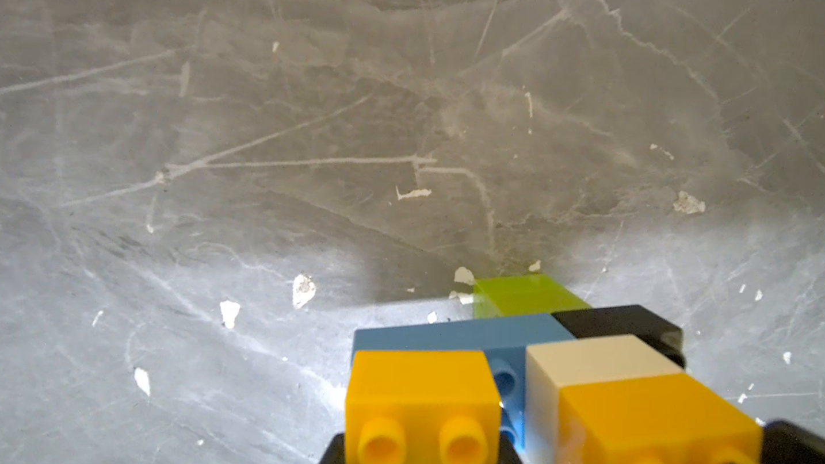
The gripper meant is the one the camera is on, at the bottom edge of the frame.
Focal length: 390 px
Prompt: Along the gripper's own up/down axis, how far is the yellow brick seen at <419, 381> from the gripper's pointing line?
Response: up by 2.3 cm

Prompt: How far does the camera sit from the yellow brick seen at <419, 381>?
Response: 8.6 cm

